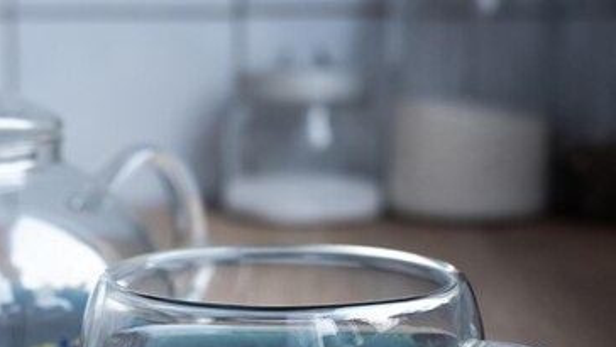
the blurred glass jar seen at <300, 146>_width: 0.09 meters.
